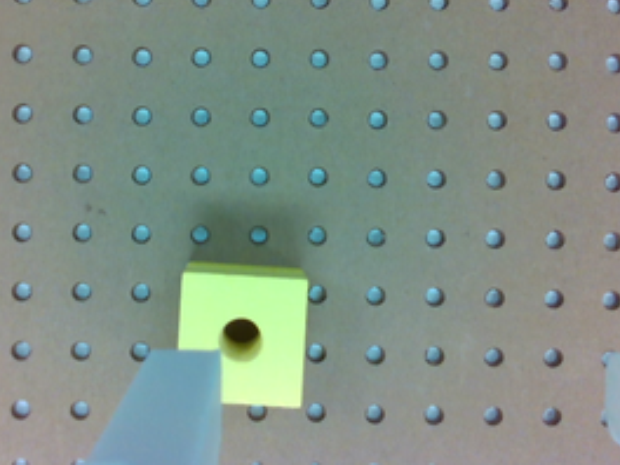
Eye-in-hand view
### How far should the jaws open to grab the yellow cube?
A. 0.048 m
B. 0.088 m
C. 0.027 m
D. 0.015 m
A

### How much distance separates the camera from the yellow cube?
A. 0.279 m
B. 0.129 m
A

